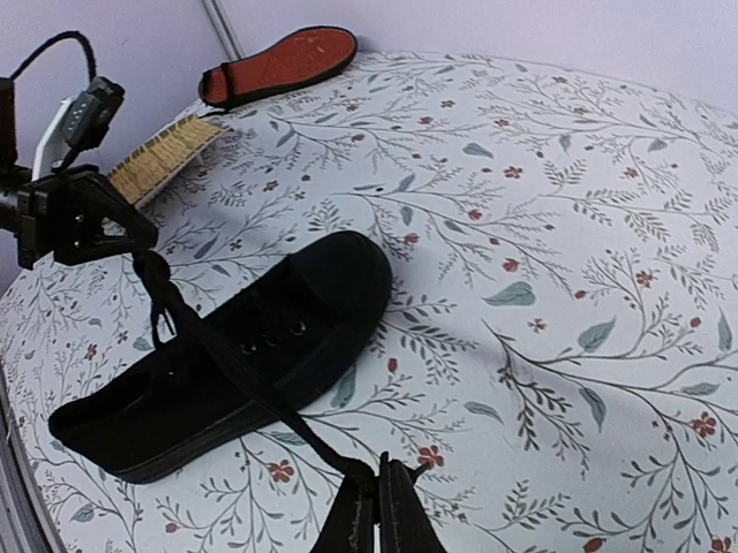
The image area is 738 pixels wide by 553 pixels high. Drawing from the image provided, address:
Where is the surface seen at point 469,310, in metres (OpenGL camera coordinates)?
(0.063, -0.023, -0.245)

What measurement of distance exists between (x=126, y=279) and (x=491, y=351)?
0.362 m

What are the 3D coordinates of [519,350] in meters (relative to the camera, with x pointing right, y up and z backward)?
(0.088, -0.045, -0.220)

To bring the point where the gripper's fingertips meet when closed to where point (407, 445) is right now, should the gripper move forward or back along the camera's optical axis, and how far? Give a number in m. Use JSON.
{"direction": "forward", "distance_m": 0.110}

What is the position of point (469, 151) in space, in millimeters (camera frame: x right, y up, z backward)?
(91, 113, -342)

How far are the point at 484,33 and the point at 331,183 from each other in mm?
312

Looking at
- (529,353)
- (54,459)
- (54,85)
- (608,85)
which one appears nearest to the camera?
(529,353)

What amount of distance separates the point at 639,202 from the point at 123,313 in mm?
470

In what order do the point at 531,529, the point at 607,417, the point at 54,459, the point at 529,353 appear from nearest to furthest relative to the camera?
the point at 531,529 < the point at 607,417 < the point at 529,353 < the point at 54,459

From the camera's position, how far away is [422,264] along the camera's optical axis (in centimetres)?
27.8

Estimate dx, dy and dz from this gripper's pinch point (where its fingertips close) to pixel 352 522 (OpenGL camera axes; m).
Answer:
(-0.005, 0.005, 0.029)

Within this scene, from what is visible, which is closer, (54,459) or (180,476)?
(180,476)

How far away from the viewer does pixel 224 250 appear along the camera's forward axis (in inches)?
13.52

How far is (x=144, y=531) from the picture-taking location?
0.643 ft

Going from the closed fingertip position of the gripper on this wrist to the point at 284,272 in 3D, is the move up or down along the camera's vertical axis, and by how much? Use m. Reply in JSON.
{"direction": "up", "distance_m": 0.054}

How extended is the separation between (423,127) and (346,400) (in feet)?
0.931

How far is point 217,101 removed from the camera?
1.715 feet

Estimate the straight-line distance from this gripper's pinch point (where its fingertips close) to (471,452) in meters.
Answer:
0.120

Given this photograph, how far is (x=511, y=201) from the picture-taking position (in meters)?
0.293

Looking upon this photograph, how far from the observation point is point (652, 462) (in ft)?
0.512

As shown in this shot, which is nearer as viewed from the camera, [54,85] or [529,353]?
[529,353]

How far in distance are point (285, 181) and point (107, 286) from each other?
23.0cm

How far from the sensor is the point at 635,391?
0.599 ft

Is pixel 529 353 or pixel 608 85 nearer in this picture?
pixel 529 353

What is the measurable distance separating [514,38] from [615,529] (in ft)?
1.709

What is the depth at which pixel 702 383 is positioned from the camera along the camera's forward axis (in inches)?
6.67

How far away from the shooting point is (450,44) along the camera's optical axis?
19.05 inches
